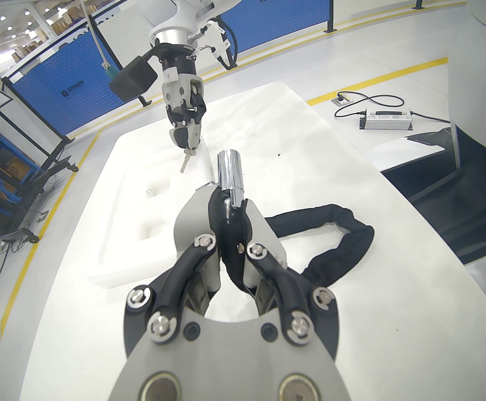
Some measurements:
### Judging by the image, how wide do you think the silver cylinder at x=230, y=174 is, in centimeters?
around 1.7 cm

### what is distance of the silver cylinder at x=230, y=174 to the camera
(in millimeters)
around 130 mm

